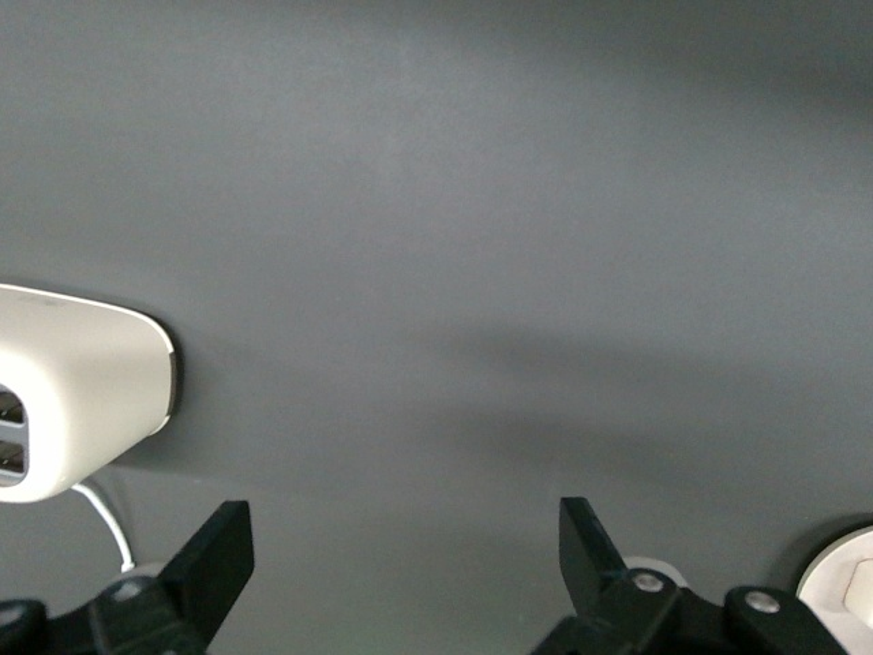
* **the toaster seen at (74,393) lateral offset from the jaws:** 27.1 centimeters left
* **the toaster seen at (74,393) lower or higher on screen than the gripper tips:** higher
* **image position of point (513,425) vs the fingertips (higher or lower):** higher
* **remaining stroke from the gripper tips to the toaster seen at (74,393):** 23.7 centimeters
